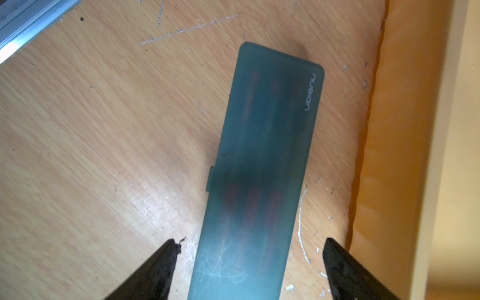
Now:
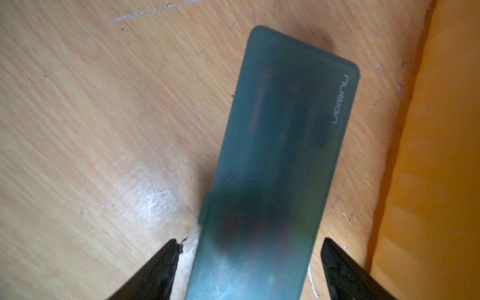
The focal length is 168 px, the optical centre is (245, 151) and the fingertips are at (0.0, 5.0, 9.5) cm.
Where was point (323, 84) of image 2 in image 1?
[297, 82]
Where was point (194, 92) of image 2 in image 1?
[200, 94]
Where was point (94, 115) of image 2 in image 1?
[125, 114]
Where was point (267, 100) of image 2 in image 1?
[255, 95]
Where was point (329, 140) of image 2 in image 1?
[305, 124]
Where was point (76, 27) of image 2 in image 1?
[113, 50]
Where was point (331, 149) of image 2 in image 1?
[307, 131]
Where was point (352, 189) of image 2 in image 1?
[332, 167]
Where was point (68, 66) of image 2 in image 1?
[107, 78]
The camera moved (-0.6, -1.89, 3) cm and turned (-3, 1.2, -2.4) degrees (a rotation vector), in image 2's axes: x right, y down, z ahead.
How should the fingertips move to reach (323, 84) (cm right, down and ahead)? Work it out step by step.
In image 1: (297, 82)
Lens distortion: small
Without the rotation = (297, 82) rotated by (3, -1.2, 2.4) degrees = (297, 74)
Shift in x = 297 - 323 = -26 px
Pixels from centre = 297 - 245 = 52 px
Depth = (focal length * move right - pixels from centre * move ahead) / shift = (168 * (-0.6) - 52 * 3) / (-26) = (-100.8 - 156) / (-26) = -256.8 / (-26) = 9.9 cm
Right of the camera ~ 4.5 cm
Down from the camera ~ -3.7 cm
From the fingertips = (right, down, depth) - fingertips = (4.5, -3.7, 9.9) - (0.0, 5.0, 9.5) = (4.5, -8.7, 0.4) cm
Between the fingers? no
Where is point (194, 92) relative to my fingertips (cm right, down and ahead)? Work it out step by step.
In image 1: (200, 94)
Lens distortion: small
Without the rotation = (200, 94) rotated by (3, -1.2, 2.4) degrees = (198, 82)
Shift in y = 82 - 92 = -10 px
Pixels from centre = 82 - 151 = -69 px
Depth = (focal length * move down - pixels from centre * move ahead) / shift = (168 * (-1.89) - (-69) * 3) / (-10) = (-317.52 - (-207)) / (-10) = -110.52 / (-10) = 11.1 cm
Right of the camera ~ -3.4 cm
Down from the camera ~ -3.6 cm
From the fingertips = (right, down, depth) - fingertips = (-3.4, -3.6, 11.1) - (0.0, 5.0, 9.5) = (-3.4, -8.6, 1.6) cm
Between the fingers? no
